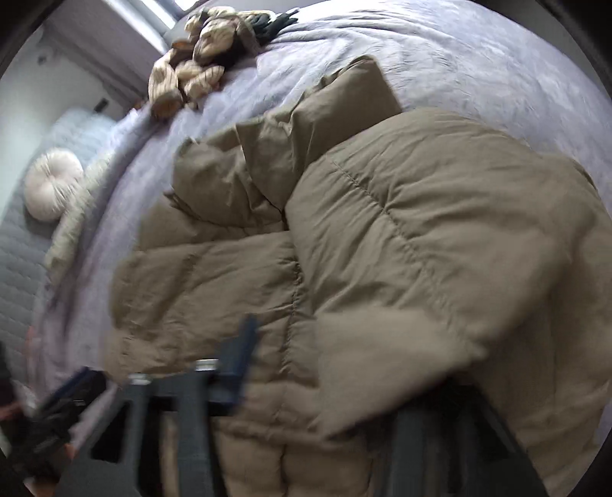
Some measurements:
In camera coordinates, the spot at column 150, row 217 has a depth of 253 mm.
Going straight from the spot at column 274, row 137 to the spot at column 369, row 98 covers 81 mm.
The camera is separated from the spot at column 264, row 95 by 322 mm.
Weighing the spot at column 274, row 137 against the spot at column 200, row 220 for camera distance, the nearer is the spot at column 274, row 137.
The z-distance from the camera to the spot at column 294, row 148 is 157 mm.
